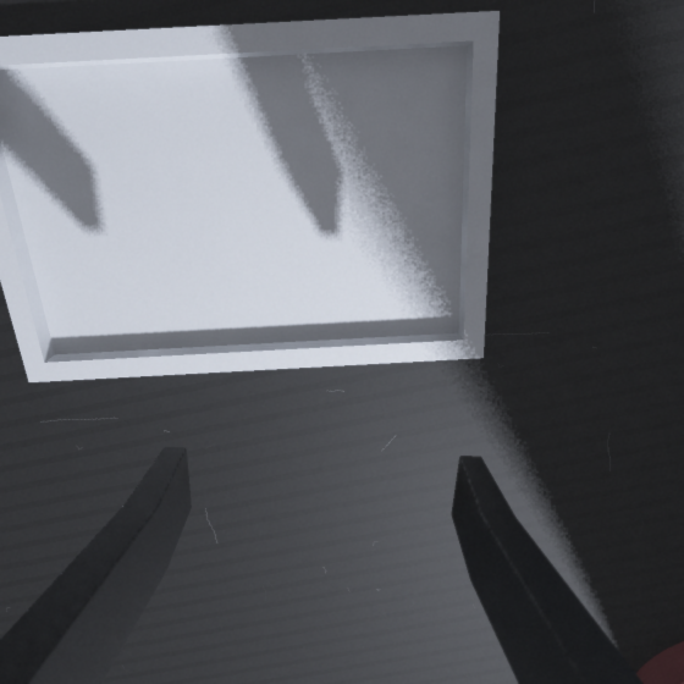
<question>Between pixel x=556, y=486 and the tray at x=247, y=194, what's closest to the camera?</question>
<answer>tray at x=247, y=194</answer>
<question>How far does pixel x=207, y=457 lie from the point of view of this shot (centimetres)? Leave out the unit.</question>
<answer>23.0</answer>
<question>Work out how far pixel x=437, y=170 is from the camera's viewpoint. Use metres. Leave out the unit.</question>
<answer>0.188</answer>
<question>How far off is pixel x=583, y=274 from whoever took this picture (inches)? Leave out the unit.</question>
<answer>8.1</answer>
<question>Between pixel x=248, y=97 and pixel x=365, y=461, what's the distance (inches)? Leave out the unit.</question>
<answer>6.0</answer>
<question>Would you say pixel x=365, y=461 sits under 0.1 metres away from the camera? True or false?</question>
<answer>false</answer>
